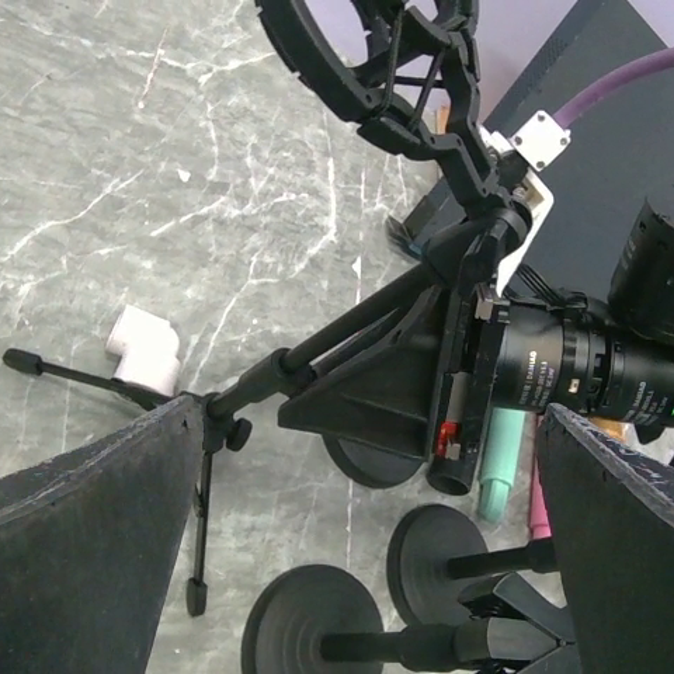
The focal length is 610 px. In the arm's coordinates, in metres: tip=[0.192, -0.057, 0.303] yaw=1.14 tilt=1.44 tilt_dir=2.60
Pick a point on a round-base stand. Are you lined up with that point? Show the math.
Round-base stand: pixel (315, 603)
Where the gripper would land, going straight down: (61, 563)
Error right in the picture ≈ 0.163 m
Error up in the picture ≈ -0.010 m
Picture right, in the arm's axes = (cos(yaw), sin(yaw)) = (cos(1.14), sin(1.14)) = (0.418, 0.909)
Picture up, in the arm's axes = (-sin(yaw), cos(yaw)) = (-0.909, 0.418)
Move = error right · picture right + error up · picture up = 0.163 · (0.418, 0.909) + (-0.010) · (-0.909, 0.418) = (0.077, 0.144) m
Target = tip + move = (0.192, -0.057) + (0.077, 0.144) = (0.269, 0.087) m
Distance to move = √(0.077² + 0.144²) = 0.163 m
Lined up (within 0.02 m)? 0.163 ≥ 0.02, so no
